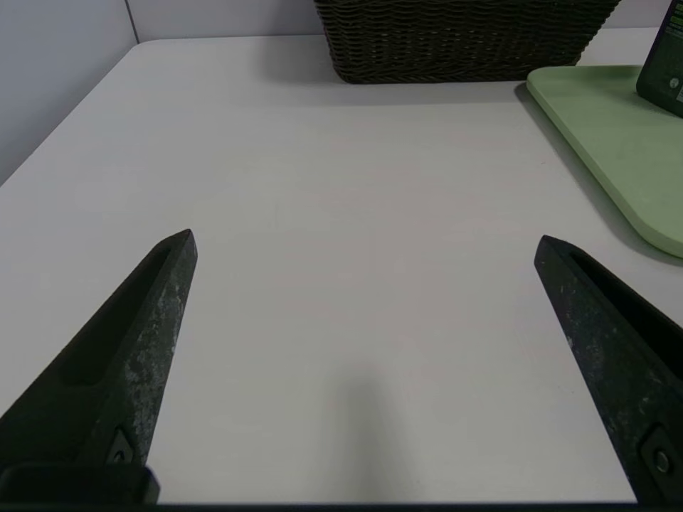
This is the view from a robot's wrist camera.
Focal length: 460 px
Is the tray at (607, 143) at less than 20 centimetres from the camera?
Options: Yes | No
No

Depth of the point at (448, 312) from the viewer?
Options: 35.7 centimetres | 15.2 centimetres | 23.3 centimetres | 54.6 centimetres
23.3 centimetres

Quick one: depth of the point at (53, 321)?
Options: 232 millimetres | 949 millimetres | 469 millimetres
232 millimetres

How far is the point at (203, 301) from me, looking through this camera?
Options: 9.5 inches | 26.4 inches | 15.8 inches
9.5 inches

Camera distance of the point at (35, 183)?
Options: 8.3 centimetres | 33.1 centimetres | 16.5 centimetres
33.1 centimetres

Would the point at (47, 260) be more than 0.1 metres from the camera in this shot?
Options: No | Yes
Yes

